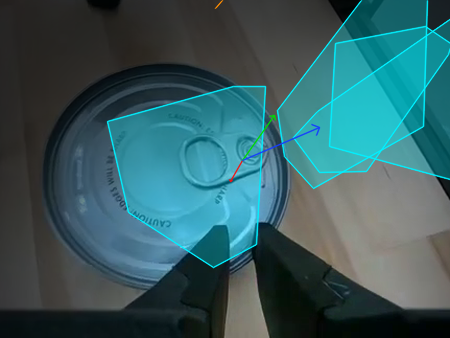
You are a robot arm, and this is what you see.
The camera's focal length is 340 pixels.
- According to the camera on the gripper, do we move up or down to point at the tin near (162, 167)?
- up
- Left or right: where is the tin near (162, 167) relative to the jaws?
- left
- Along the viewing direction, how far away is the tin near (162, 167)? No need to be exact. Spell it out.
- five inches
